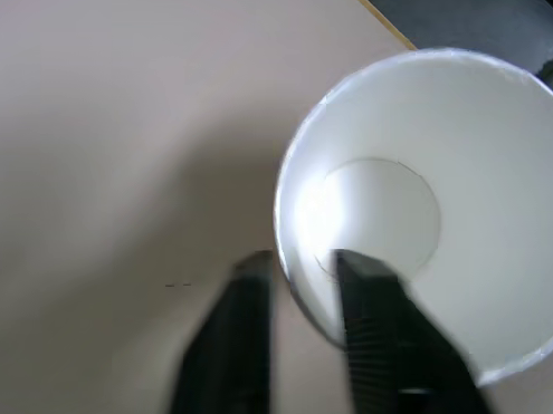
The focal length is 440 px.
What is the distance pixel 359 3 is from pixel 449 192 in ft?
0.328

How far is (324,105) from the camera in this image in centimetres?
10.1

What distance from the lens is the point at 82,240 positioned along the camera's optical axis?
0.188m

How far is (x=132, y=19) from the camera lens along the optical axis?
0.196 metres

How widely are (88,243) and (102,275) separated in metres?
0.015

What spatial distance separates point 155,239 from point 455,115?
12.8 cm

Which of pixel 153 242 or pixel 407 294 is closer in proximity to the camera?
pixel 407 294

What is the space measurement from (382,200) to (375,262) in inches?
2.92

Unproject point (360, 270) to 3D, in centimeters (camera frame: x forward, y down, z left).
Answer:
(8.8, 1.3, -1.7)

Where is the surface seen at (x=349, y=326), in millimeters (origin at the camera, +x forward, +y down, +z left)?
(88, 24, -15)

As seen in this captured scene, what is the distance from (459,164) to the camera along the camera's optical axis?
137 mm

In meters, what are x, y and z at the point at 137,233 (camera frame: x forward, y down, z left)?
(0.188, 0.012, 0.060)

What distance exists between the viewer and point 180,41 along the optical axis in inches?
7.69

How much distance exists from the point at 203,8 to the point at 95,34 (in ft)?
0.163

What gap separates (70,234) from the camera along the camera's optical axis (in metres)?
0.188

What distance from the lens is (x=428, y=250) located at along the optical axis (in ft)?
0.542

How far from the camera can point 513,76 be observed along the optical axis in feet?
0.316

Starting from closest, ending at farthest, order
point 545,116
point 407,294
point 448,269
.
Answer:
point 407,294 < point 545,116 < point 448,269

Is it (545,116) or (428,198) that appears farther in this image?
(428,198)

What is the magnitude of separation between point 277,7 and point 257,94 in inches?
1.58

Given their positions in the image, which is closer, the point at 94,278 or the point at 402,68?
the point at 402,68

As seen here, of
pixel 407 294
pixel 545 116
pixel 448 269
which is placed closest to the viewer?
pixel 407 294

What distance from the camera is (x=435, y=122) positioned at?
4.88 inches
